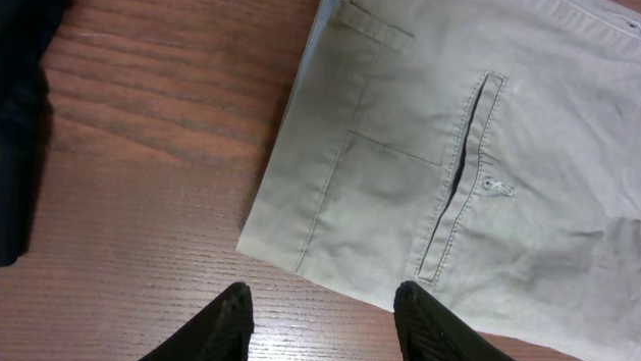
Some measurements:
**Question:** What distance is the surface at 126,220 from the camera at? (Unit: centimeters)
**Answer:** About 19.6 cm.

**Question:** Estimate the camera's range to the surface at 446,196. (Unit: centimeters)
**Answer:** About 21.2 cm.

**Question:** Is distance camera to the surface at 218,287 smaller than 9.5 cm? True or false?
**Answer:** False.

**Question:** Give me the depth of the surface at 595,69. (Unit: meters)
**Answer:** About 0.233 m.

